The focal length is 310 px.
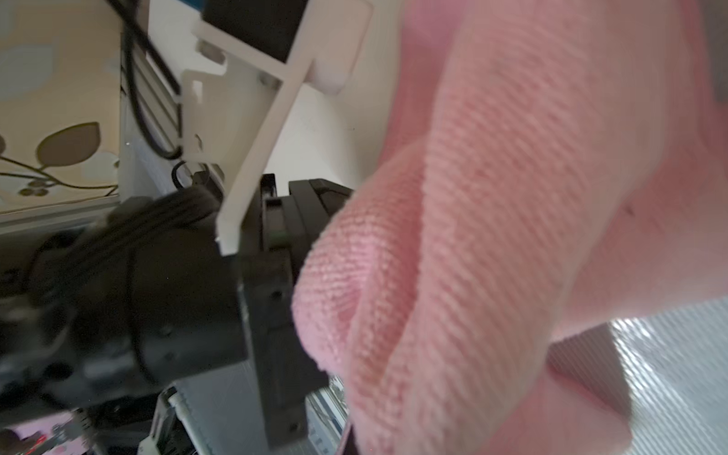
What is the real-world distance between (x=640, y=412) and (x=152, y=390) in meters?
0.211

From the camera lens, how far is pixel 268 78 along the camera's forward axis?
105 mm

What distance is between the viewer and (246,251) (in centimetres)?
10.5

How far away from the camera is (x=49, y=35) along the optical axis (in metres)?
0.372

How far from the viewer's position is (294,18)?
9.6 cm

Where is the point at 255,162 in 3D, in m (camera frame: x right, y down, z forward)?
(-0.034, -0.019, 0.099)

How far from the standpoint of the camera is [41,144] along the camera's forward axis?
0.469 meters

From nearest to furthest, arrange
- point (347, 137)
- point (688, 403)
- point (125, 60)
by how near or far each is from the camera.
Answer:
point (688, 403), point (347, 137), point (125, 60)

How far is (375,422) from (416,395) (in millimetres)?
11

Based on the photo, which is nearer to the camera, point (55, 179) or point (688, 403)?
point (688, 403)

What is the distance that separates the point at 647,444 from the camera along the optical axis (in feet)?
0.457

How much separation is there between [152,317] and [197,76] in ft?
0.270

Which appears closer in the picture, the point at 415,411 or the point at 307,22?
the point at 415,411

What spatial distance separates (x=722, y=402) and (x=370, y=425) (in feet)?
0.526

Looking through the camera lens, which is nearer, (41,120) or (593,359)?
(593,359)

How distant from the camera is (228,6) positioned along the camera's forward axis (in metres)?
0.094

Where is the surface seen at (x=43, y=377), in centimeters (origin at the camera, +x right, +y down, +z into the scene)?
(-10.7, 4.6, 11.4)

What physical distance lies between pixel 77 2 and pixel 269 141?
17.57 inches

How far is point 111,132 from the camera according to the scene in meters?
0.512

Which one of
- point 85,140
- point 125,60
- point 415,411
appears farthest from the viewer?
point 85,140

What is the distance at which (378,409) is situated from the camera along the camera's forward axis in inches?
2.32

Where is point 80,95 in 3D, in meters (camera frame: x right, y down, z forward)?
(-0.386, -0.170, 0.443)
